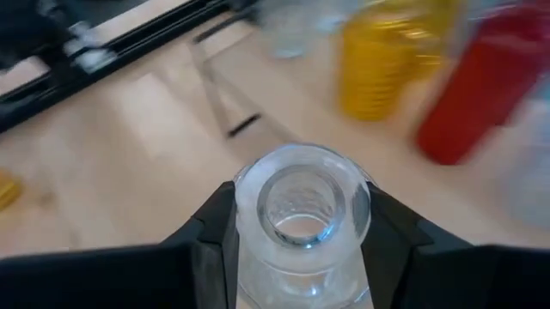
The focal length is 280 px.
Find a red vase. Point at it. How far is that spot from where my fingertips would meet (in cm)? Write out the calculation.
Where the fingertips would meet: at (301, 200), depth ≈ 10.9 cm
Red vase: at (503, 65), depth ≈ 15.9 cm
Ahead = object depth - fingertip depth = 15.9 - 10.9 = 5.0 cm
Right of the fingertips ≈ 12.2 cm
Down from the fingertips ≈ -6.9 cm
Distance = √(ahead² + right² + down²) = √(5.0² + 12.2² + (-6.9)²) = 14.9 cm
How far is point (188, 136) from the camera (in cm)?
46.5
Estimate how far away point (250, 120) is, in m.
0.469
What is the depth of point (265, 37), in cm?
35.5
